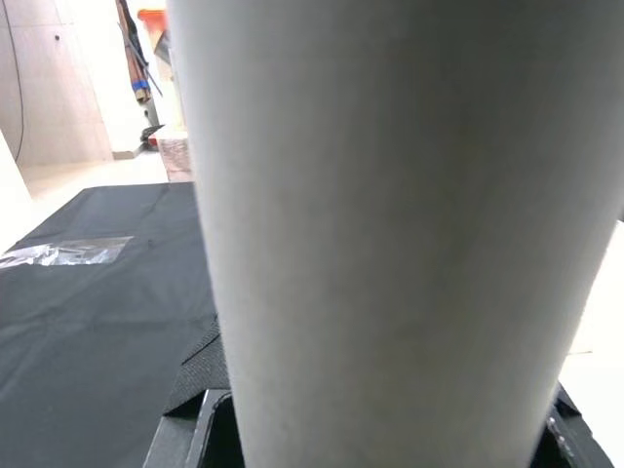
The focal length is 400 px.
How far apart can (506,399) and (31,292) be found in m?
0.440

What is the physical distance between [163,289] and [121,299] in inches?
1.46

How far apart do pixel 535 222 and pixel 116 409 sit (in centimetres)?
28.8

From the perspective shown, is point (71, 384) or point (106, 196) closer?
point (71, 384)

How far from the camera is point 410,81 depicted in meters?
0.037

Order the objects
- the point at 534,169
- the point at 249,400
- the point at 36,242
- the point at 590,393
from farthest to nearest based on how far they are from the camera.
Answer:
the point at 36,242, the point at 590,393, the point at 249,400, the point at 534,169

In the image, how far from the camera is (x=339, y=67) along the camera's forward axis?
3.7 centimetres

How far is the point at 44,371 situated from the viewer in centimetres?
28.8

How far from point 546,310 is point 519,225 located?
0.014 meters

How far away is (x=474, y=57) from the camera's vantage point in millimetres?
36

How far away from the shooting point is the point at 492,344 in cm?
4.8

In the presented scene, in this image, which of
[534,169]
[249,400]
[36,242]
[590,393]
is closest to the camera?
[534,169]

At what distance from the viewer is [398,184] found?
0.040m

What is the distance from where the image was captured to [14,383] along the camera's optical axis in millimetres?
280

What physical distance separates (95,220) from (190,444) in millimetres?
516

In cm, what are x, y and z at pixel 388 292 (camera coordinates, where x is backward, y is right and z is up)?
(-4.5, 0.9, -0.7)

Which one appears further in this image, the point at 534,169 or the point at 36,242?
the point at 36,242

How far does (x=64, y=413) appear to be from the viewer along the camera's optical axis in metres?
0.256

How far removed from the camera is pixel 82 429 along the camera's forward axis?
0.802 ft

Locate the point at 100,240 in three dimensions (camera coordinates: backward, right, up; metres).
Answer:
(-0.458, -0.247, -0.012)

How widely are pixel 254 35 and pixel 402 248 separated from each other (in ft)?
0.087

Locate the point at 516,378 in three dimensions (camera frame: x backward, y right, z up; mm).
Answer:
(-52, 27, -20)

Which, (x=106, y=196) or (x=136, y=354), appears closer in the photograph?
(x=136, y=354)
